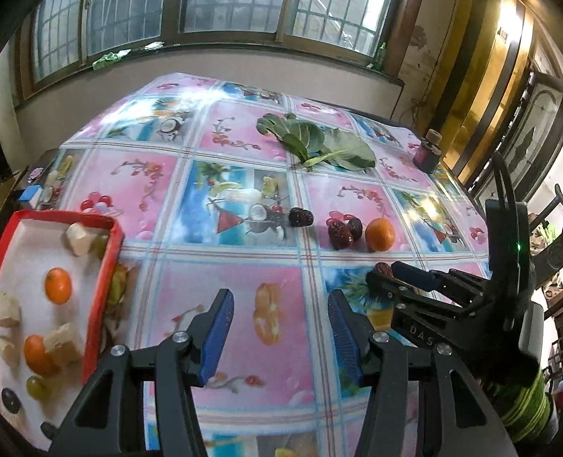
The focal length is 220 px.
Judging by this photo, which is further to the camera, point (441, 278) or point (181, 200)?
point (181, 200)

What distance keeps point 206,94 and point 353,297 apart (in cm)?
39.5

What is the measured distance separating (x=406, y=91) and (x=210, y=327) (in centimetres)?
156.3

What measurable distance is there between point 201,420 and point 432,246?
0.33 metres

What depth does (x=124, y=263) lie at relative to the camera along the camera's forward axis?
0.17 m

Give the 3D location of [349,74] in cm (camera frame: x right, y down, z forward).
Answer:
(38.2, -86.8, 100.7)

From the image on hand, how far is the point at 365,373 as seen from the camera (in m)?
0.06

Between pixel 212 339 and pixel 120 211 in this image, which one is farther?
pixel 120 211

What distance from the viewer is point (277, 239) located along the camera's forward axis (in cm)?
22.4

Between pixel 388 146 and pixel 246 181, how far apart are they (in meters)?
0.35

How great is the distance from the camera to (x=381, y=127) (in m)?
0.49

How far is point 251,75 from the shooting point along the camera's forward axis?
97.9 cm

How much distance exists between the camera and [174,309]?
160 millimetres

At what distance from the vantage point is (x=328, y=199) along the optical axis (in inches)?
10.95

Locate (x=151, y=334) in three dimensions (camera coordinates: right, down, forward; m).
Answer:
(-0.104, 0.084, 0.142)

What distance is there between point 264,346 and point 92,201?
0.25 meters

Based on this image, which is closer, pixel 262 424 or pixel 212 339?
pixel 212 339

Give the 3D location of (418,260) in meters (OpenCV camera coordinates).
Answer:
(0.169, 0.039, 0.239)

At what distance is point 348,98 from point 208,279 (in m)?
1.32

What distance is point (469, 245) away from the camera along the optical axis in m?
0.28

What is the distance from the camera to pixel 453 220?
31.6 centimetres

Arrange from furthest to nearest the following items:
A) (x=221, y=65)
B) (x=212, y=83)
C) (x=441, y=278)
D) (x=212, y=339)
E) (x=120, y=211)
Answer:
(x=221, y=65)
(x=212, y=83)
(x=120, y=211)
(x=441, y=278)
(x=212, y=339)

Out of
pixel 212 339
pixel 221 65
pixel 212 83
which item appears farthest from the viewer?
pixel 221 65
